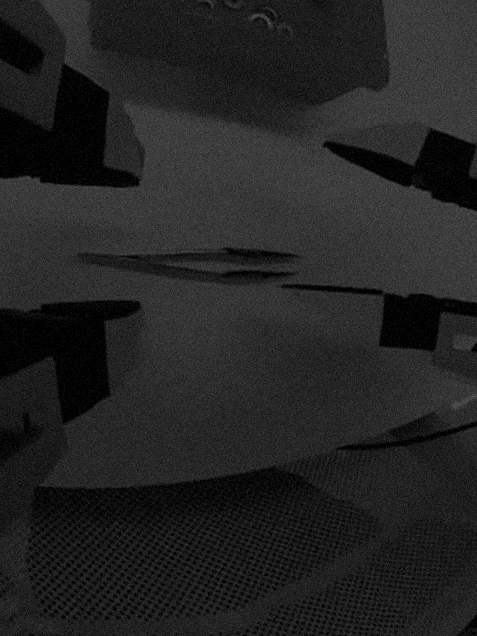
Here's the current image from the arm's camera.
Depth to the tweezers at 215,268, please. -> 18.2 cm
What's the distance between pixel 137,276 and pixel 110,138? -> 8.9 cm
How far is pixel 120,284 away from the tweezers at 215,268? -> 5.0 cm
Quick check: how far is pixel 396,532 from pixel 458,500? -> 6.4 cm
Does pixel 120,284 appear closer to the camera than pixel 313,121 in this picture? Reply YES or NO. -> YES
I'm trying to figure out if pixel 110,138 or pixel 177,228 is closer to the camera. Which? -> pixel 110,138
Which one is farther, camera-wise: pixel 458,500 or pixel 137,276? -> pixel 458,500
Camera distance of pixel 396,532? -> 22.3 cm
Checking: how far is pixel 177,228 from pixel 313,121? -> 11.1 cm
